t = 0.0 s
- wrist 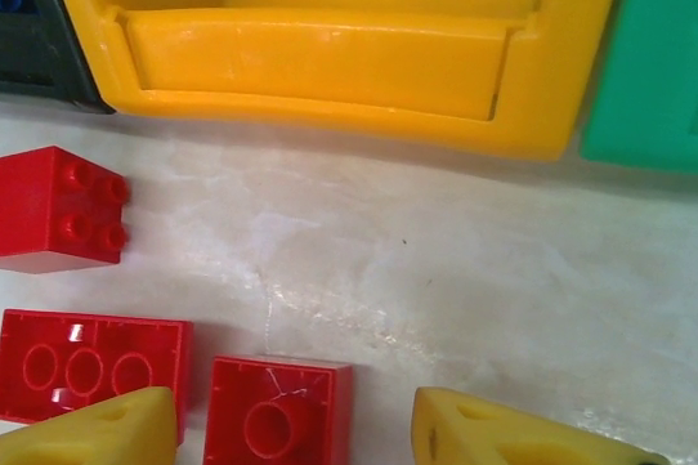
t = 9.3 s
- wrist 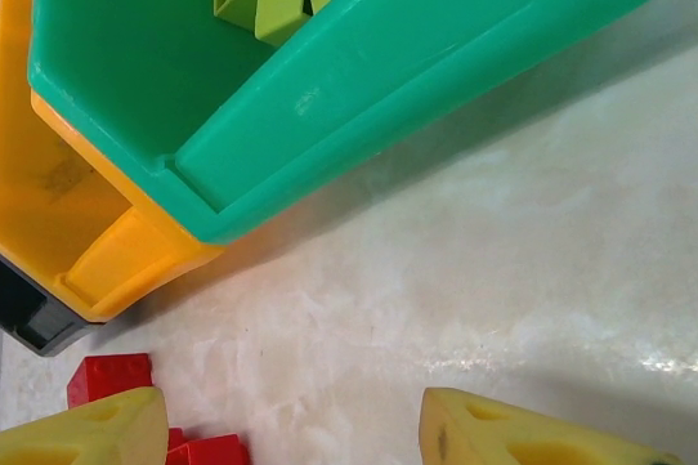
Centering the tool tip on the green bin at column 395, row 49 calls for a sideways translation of 1.7 centimeters right.
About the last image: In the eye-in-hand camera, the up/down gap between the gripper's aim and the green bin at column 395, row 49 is 6.1 centimeters up.
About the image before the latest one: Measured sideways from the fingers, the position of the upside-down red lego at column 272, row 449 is 0.5 centimeters left.
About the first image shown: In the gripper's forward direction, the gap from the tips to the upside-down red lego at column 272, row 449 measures 1.5 centimeters.
